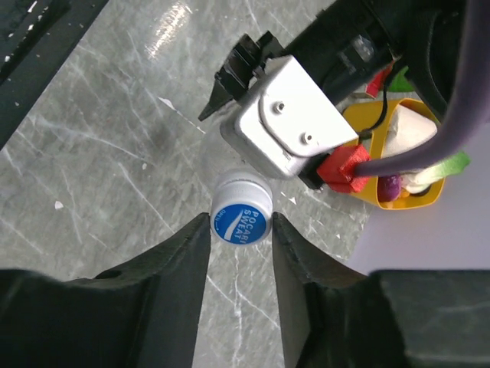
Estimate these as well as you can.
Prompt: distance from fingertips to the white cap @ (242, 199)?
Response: 0.017 meters.

